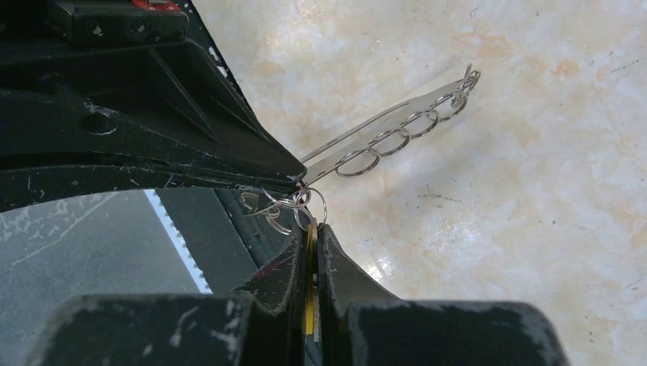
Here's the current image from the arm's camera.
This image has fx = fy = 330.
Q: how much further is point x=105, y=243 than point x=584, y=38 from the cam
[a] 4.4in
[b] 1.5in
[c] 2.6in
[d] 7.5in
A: a
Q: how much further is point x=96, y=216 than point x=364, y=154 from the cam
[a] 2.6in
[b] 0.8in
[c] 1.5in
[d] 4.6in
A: a
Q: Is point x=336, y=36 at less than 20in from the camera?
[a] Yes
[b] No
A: a
